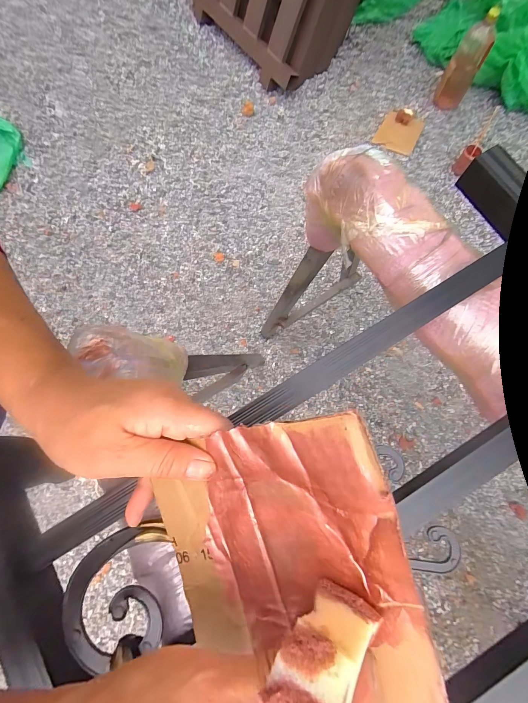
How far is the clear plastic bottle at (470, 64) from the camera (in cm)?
111.8
